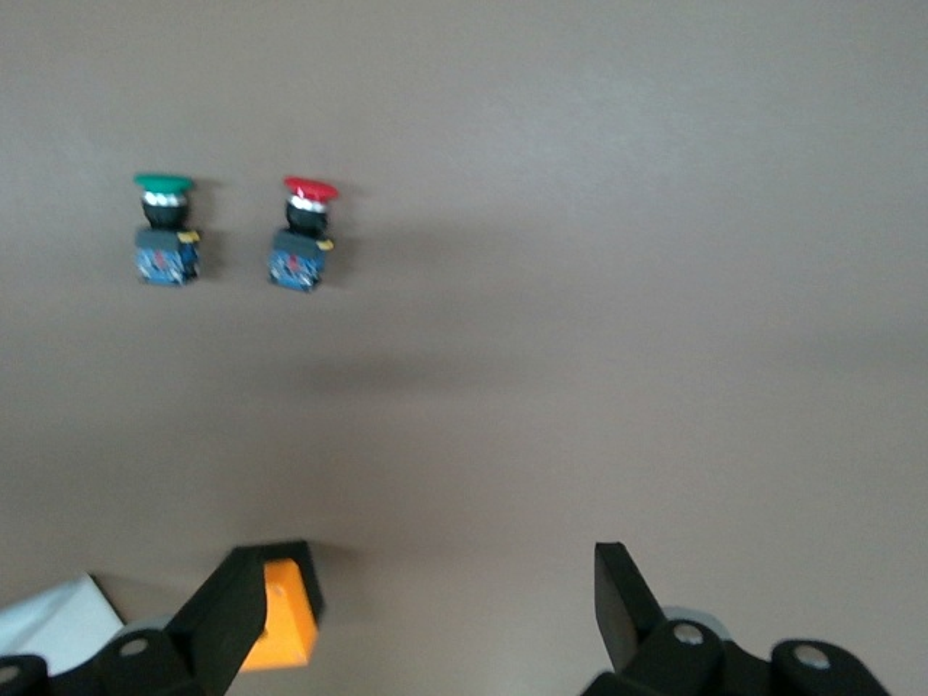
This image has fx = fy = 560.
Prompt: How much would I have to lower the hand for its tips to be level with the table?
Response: Approx. 11.6 inches.

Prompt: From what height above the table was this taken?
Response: Approx. 17.1 inches.

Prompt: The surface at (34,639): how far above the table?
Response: Approx. 3.1 inches.

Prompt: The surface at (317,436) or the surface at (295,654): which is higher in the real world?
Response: The surface at (295,654).

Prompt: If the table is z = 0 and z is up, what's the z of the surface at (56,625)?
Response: Approx. 2.3 inches.

